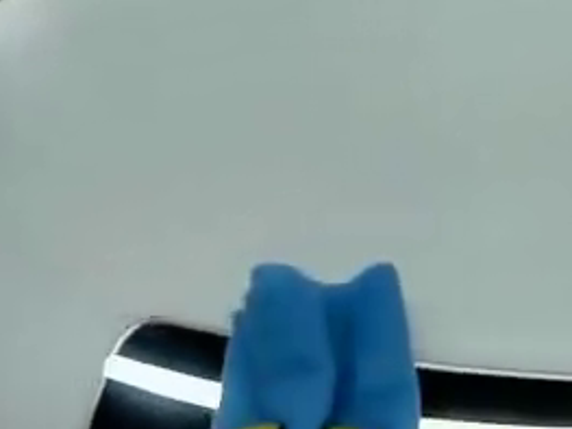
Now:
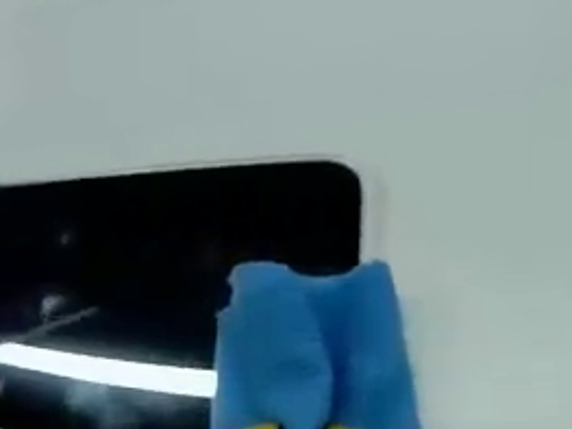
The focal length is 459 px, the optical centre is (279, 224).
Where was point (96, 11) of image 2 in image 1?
[272, 36]
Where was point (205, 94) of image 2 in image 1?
[523, 236]
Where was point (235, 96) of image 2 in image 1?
[568, 250]
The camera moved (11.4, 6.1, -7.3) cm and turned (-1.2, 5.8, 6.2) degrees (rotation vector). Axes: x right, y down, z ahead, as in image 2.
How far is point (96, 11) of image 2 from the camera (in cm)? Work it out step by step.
Same point in image 1: (272, 36)
Lens distortion: too large to triangulate
Depth by eye ≈ 34.8 cm
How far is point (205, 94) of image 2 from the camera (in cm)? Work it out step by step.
Same point in image 1: (523, 236)
Lens distortion: too large to triangulate
Depth by eye ≈ 23.5 cm
